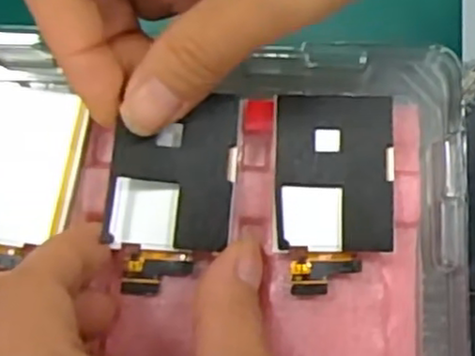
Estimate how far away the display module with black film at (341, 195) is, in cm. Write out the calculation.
Edges: (324, 96), (323, 294)
True size: about 5.7 cm
Apparent size = sqrt((324 - 323)^2 + (294 - 96)^2) = 198 px
Focal length: about 680 px
Distance from the camera = focal length * true size / apparent size = 680 * 5.7 / 198 = 19.6 cm
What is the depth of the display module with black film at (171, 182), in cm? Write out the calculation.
Edges: (238, 97), (125, 293)
True size: about 6.6 cm
Apparent size = sqrt((238 - 125)^2 + (293 - 97)^2) = 226 px
Distance from the camera = focal length * true size / apparent size = 680 * 6.6 / 226 = 19.9 cm
